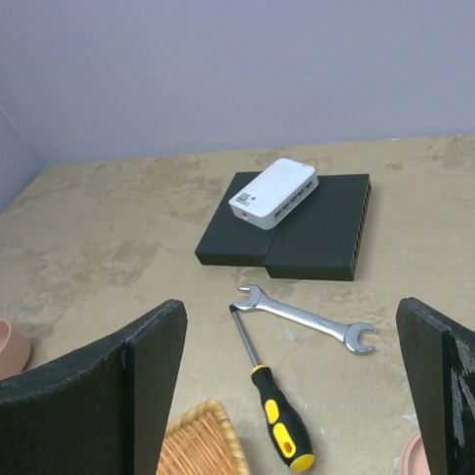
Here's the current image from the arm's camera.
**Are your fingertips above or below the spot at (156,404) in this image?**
Above.

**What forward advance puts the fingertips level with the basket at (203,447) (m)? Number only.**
0.039

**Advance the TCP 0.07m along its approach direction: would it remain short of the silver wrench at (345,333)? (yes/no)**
Yes.

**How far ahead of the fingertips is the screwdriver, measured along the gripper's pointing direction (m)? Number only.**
0.046

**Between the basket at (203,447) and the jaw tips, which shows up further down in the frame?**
The basket at (203,447).

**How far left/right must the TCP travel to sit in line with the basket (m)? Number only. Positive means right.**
-0.077

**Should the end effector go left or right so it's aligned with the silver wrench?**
right

